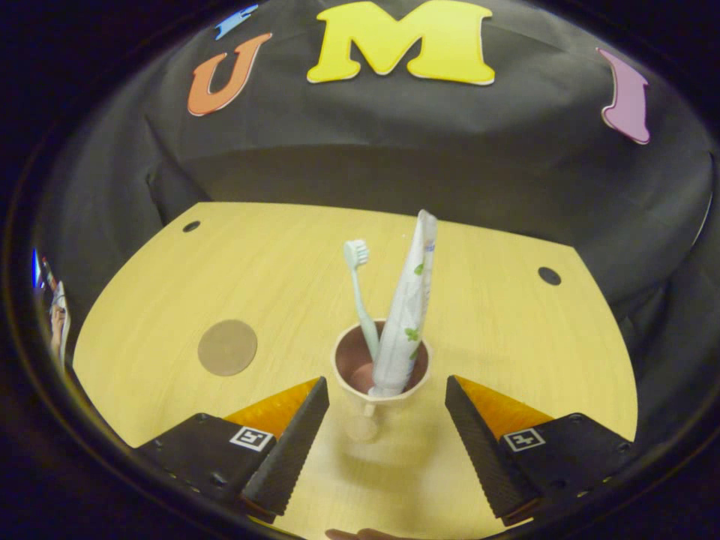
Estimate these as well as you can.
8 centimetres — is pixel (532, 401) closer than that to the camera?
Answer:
No.
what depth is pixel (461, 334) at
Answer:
About 28.0 centimetres.
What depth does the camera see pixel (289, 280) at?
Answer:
About 36.6 centimetres.
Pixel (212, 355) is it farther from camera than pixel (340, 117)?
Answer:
No.
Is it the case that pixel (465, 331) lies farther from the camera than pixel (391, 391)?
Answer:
Yes.
